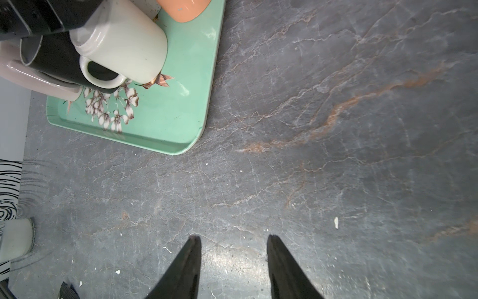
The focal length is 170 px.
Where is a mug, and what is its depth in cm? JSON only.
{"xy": [120, 39], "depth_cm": 20.1}
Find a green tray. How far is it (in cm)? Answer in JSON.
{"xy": [165, 128], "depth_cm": 23.7}
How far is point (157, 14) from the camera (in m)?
0.26
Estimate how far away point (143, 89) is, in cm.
26.2
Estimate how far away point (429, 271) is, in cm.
11.9
